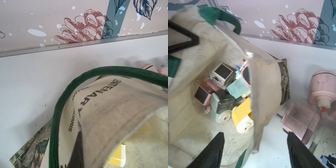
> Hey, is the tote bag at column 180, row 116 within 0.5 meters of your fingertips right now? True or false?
True.
